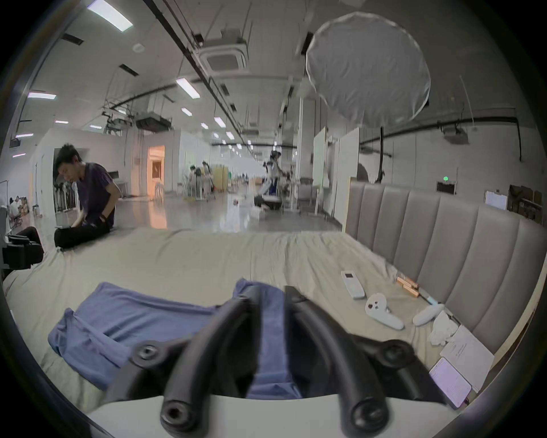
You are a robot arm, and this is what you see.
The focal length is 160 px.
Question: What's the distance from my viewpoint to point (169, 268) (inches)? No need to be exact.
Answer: 20 in

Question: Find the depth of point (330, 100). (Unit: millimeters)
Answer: 920 mm

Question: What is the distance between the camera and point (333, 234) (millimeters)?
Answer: 1008 mm

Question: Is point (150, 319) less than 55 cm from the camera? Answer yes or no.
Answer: yes

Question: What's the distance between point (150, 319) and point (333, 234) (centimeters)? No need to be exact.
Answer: 102 cm

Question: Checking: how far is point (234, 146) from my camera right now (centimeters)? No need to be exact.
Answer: 693 cm

